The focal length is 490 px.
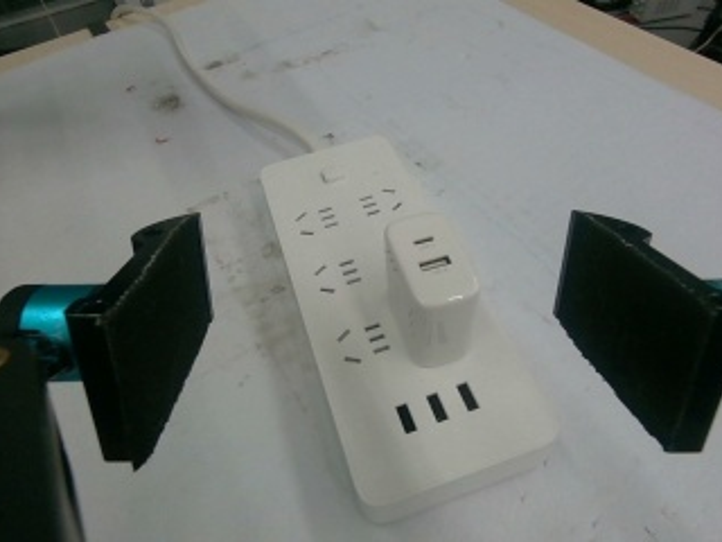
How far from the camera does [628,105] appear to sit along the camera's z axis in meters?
0.366

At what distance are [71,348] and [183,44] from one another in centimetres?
48.1

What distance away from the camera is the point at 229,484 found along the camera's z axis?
21.7cm

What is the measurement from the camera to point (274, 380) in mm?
248

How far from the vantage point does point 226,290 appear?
0.937 ft

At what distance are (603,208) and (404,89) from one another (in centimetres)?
18.6

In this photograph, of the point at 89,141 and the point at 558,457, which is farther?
the point at 89,141

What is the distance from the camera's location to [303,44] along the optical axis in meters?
0.462

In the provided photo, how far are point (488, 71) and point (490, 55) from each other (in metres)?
0.025

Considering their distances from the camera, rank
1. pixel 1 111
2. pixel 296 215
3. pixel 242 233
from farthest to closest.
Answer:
pixel 1 111 > pixel 242 233 > pixel 296 215

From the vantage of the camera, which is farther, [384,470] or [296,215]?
[296,215]

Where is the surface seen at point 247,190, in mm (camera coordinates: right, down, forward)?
(-80, -56, 339)

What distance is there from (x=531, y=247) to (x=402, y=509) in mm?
168

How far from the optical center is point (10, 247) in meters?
0.323

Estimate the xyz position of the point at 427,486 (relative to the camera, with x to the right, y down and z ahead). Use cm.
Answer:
(2.5, 8.1, 18.3)

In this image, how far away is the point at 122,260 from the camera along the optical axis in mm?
306

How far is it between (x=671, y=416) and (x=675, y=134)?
328mm

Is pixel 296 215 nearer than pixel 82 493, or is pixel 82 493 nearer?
pixel 82 493

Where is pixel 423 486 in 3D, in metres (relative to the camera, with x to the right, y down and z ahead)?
(0.023, 0.080, 0.183)

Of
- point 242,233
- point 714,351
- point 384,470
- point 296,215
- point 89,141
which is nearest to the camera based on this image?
point 714,351

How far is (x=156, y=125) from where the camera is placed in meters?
0.397

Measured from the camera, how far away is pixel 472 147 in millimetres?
350

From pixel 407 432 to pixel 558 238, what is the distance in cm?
16.2
